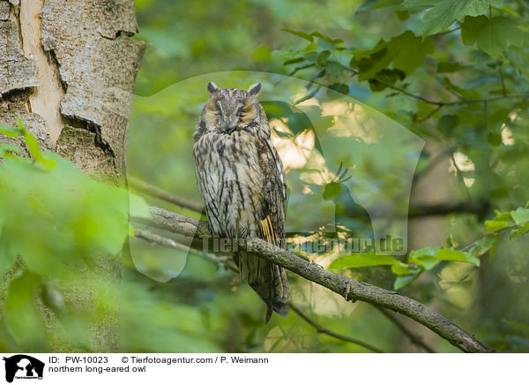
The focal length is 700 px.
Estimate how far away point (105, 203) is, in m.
0.641
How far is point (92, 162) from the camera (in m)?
0.895
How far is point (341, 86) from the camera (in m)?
1.134
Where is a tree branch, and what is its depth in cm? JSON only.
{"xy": [329, 281], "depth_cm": 88.3}
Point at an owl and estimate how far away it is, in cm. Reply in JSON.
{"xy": [242, 184], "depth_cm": 106.2}
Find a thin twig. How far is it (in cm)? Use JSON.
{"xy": [184, 248], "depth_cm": 109.7}
